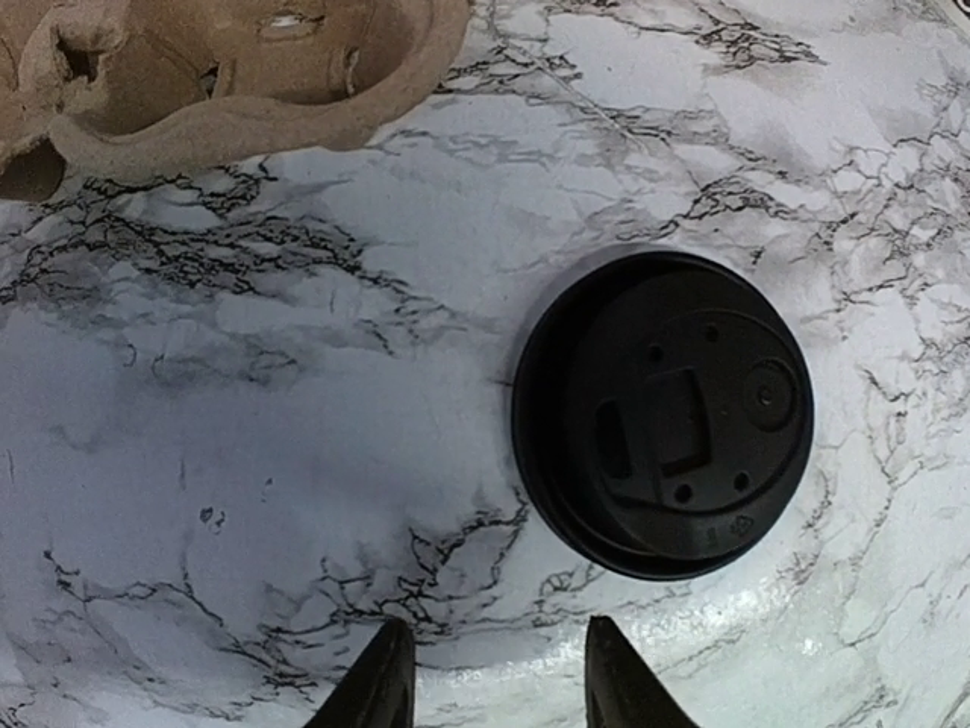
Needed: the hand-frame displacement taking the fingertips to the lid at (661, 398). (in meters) right: 0.038 / up: 0.033 / forward: 0.041
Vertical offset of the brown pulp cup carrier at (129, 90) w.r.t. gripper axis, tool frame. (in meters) up: 0.114
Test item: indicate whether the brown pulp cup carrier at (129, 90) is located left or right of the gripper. left
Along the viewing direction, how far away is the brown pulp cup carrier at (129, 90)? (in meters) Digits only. 0.095
